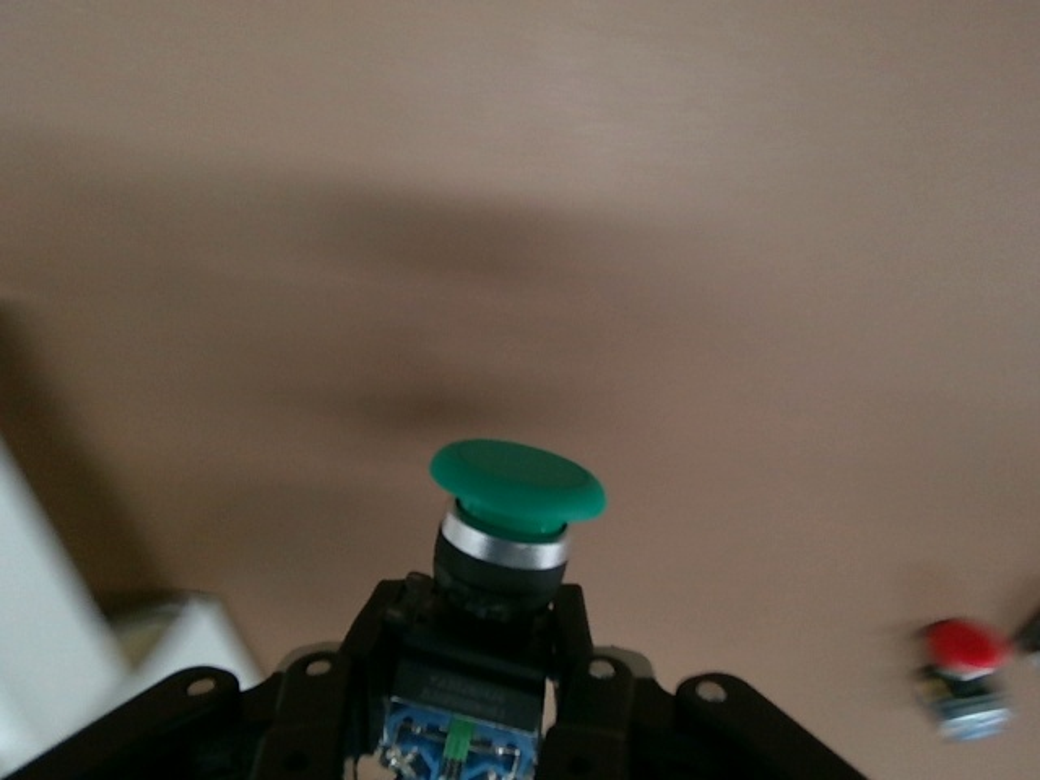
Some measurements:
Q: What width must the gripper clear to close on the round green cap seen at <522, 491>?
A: 4.0 centimetres
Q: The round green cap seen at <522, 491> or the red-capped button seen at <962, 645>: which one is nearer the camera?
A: the round green cap
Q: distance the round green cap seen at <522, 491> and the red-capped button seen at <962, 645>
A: 41.5 centimetres
